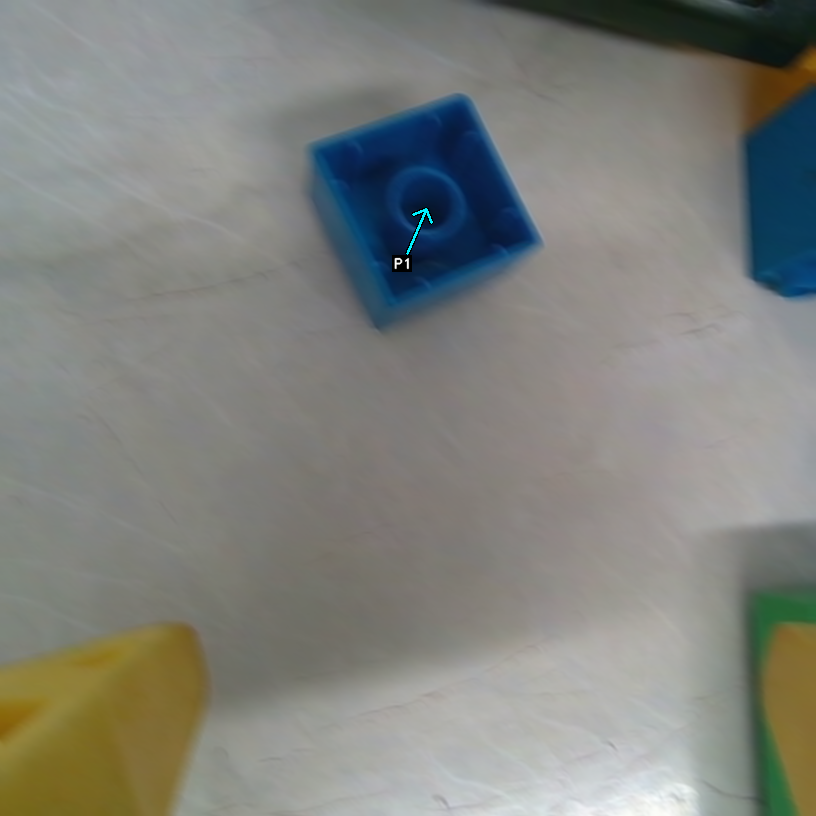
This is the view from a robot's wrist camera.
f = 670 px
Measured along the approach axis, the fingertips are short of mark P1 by 64 millimeters.
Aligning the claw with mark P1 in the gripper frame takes 11 millimeters left and 51 millimeters up.
